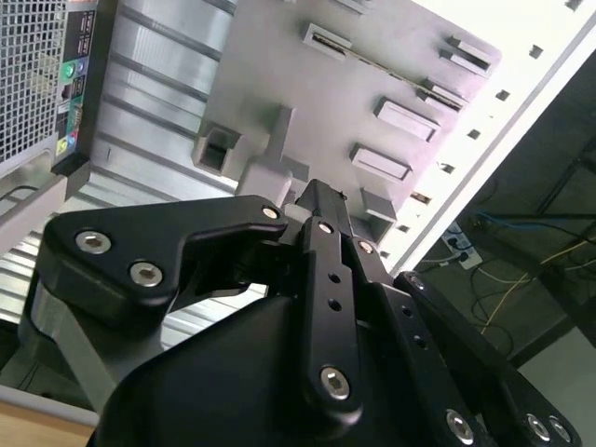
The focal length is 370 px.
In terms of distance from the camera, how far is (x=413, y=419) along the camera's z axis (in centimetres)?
6.8

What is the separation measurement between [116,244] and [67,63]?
0.279 meters

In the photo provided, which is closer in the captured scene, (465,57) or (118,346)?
(118,346)

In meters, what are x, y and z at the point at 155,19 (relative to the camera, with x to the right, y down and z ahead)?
(-0.118, -0.169, 0.306)

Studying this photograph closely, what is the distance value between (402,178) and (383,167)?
0.074ft

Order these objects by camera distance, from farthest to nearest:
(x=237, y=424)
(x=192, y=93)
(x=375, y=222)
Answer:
(x=375, y=222) → (x=192, y=93) → (x=237, y=424)

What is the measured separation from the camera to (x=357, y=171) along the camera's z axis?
365 mm

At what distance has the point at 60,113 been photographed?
299 mm

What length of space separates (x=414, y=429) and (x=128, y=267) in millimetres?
62

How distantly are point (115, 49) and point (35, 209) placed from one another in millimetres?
153

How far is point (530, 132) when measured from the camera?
1146 mm

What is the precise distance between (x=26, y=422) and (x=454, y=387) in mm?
1138

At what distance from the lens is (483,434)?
6.6cm

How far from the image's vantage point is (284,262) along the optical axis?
11.6 centimetres

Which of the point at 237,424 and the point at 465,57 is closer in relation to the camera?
the point at 237,424

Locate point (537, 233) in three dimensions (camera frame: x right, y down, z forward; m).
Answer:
(0.871, 0.045, 1.320)

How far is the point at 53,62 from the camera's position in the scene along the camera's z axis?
26.5cm

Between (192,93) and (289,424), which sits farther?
(192,93)

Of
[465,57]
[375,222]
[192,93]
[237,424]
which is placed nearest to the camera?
[237,424]

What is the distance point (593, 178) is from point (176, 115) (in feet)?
4.539

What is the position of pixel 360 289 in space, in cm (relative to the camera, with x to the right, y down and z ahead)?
(1.9, 2.0, 10.9)

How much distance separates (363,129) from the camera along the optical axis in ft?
1.122

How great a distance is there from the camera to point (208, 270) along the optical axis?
10.6cm
